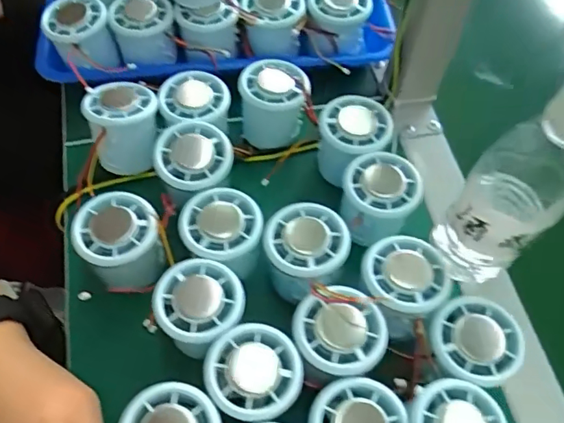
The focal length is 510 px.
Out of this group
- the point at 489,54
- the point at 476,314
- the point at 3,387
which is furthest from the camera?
the point at 489,54

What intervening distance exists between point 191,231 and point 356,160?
0.439ft

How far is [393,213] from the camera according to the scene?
365 millimetres

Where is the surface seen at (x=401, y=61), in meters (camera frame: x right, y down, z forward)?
(0.100, -0.126, 0.444)

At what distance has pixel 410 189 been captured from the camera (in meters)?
0.382

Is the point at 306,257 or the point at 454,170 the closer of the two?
the point at 306,257

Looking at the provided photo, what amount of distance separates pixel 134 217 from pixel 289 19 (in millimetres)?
228

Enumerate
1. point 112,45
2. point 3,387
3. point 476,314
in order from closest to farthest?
point 3,387 → point 476,314 → point 112,45

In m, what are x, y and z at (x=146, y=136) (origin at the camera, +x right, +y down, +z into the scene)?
(-0.107, -0.059, 0.406)

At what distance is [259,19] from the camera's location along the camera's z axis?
1.484 ft

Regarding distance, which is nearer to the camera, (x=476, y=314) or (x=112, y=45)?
(x=476, y=314)

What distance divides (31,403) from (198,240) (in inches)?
5.58

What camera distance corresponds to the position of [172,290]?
1.087 ft

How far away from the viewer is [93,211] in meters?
0.358

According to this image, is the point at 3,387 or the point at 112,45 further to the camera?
the point at 112,45

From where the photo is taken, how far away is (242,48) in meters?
0.509

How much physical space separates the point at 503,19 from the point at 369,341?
1.732ft

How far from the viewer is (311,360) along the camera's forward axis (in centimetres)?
30.6

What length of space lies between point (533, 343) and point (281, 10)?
34.9 cm

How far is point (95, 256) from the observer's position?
1.115 ft

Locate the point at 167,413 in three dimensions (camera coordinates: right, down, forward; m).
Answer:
(-0.066, 0.117, 0.289)

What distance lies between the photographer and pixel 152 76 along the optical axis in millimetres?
468

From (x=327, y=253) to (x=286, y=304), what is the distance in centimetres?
6.3
